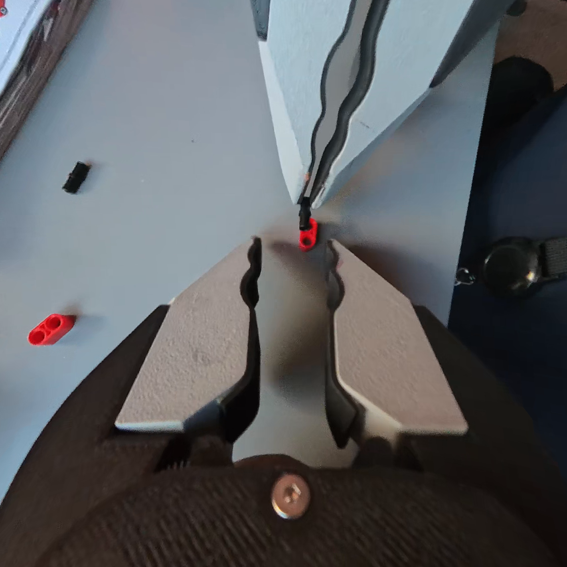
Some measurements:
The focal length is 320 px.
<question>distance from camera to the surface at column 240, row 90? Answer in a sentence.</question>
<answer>From the lens, the surface at column 240, row 90 is about 17.5 cm away.</answer>
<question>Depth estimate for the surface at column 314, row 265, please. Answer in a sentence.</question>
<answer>Looking through the camera, the surface at column 314, row 265 is about 15.8 cm away.</answer>
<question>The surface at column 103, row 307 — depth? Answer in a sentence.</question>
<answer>The camera is separated from the surface at column 103, row 307 by 15.0 cm.</answer>
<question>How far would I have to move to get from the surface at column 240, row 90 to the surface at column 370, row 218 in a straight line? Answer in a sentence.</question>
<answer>A string stretched from the surface at column 240, row 90 to the surface at column 370, row 218 would measure 10.1 cm.</answer>
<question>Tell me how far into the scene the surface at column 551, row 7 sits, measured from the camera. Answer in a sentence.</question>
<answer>The surface at column 551, row 7 is at a depth of 106.7 cm.</answer>
